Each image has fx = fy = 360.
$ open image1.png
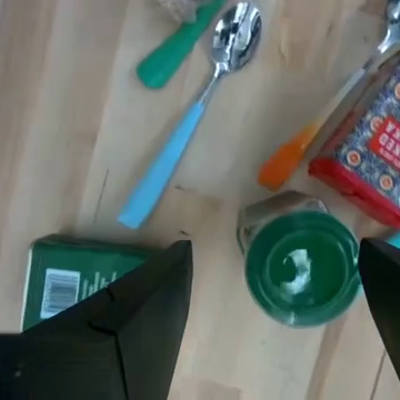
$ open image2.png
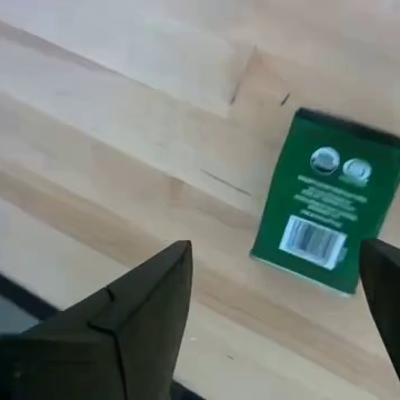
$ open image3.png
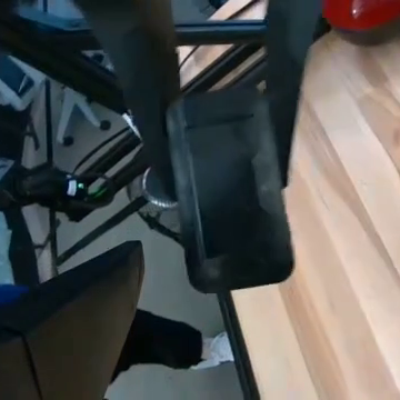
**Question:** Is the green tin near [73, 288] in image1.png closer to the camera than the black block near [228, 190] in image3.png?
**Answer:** No.

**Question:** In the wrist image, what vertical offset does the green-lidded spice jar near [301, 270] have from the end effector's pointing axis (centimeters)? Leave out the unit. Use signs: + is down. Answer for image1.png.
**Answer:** 1.6

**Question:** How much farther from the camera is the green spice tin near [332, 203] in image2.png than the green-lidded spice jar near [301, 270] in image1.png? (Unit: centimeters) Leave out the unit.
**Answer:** 4.2

